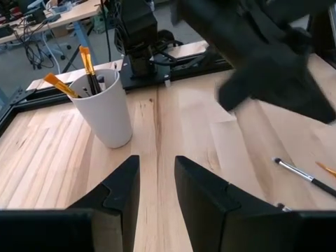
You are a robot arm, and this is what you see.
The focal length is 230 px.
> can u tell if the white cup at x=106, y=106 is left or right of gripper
I'd say left.
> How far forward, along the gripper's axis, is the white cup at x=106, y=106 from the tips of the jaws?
About 0.234 meters.
